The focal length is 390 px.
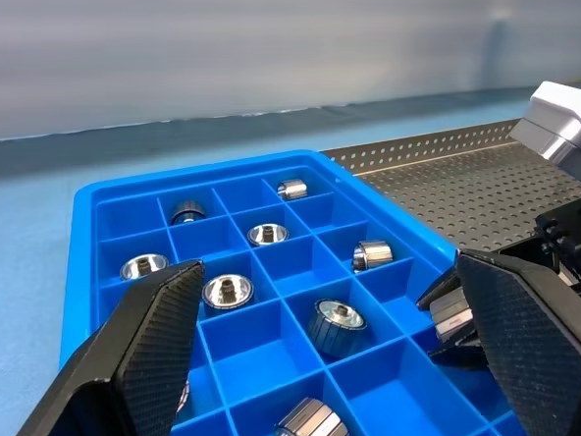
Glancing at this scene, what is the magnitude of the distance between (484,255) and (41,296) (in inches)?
12.18

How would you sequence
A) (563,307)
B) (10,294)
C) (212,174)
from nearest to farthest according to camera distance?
1. (563,307)
2. (10,294)
3. (212,174)

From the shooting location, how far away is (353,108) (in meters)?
0.734

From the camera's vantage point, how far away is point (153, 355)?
71 millimetres

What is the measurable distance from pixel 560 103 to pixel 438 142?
1.319ft

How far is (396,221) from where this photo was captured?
28.3cm

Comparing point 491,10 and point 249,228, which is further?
point 491,10

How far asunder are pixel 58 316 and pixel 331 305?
192 millimetres

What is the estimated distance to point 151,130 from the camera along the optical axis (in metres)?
0.610

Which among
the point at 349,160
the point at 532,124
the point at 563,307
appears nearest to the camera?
the point at 563,307

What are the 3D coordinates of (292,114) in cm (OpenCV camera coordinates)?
(0.4, -18.6, 69.3)

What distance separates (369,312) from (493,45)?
0.848 metres

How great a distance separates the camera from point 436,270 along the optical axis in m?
0.252

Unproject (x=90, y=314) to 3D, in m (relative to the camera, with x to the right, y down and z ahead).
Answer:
(-0.104, 0.051, 0.201)

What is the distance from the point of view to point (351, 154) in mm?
473

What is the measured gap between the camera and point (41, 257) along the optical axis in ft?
1.074

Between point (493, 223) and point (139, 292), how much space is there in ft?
1.279

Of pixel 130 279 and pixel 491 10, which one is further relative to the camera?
pixel 491 10

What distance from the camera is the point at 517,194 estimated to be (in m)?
0.444

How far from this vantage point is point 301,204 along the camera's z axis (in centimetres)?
34.5

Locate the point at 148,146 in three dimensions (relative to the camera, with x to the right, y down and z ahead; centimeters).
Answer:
(-20.3, -10.2, 55.3)

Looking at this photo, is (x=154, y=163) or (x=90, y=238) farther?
(x=154, y=163)

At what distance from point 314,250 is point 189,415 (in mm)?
142
